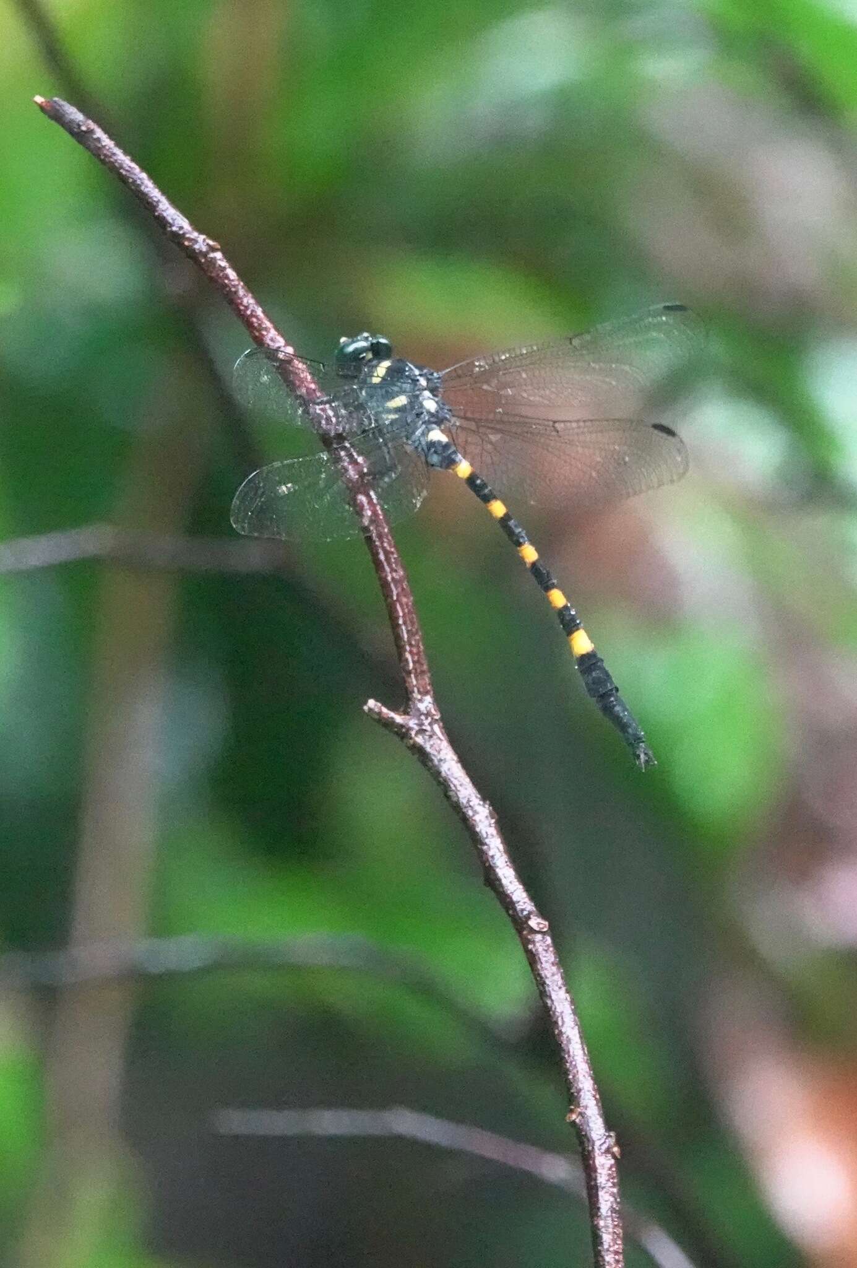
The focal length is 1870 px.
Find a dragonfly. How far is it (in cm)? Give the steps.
Position in the image: (489, 444)
Endpoints: (239, 490), (680, 440)
Span in pixels = sqrt((680 - 239)**2 + (490 - 440)**2) = 444 px
Actual span ~ 4.8 cm
Depth = focal length * actual span / span in pixels = 1870 * 4.8 / 444 = 20.2 cm
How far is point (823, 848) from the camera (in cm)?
21.2
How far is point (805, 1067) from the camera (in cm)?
20.8
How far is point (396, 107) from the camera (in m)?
0.226
